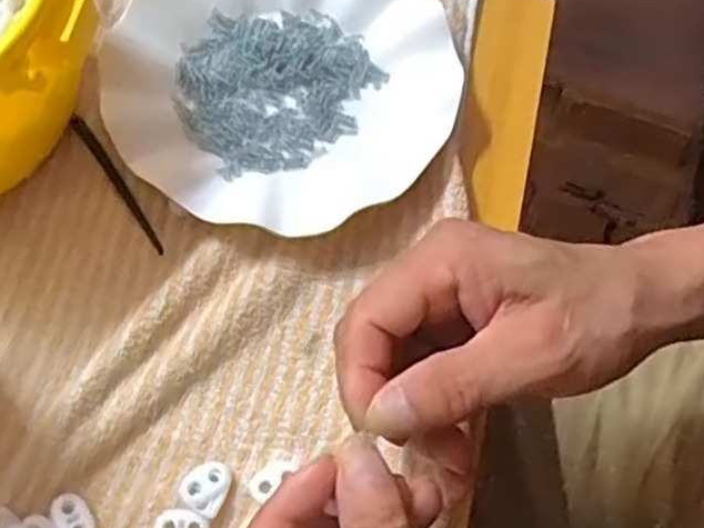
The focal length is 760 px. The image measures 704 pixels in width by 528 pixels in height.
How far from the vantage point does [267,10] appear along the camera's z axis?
425 mm

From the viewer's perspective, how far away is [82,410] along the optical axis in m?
0.328

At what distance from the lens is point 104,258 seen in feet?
1.205

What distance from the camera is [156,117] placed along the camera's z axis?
38.5cm

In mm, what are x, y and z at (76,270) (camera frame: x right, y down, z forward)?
(-134, 3, 364)

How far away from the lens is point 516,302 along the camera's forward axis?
268mm

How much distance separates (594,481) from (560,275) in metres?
0.203

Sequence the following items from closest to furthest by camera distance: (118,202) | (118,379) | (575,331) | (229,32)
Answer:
(575,331) < (118,379) < (118,202) < (229,32)

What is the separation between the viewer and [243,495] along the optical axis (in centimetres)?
32.9

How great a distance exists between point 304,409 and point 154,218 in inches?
4.69

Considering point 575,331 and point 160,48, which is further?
point 160,48

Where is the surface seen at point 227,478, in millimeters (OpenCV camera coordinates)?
(-53, 90, 327)

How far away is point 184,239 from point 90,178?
0.061 meters

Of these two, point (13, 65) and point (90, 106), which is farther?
point (90, 106)

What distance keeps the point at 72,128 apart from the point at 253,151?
0.310ft

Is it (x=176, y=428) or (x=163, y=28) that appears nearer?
(x=176, y=428)

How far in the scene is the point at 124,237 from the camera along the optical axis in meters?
0.371

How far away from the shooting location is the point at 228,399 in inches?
13.61

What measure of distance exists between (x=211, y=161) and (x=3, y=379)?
0.141 metres

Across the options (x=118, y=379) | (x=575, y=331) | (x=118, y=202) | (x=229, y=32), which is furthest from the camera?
(x=229, y=32)

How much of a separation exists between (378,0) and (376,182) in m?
0.117

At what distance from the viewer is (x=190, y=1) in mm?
414

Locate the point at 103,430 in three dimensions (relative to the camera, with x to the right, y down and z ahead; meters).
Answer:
(-0.107, 0.072, 0.328)
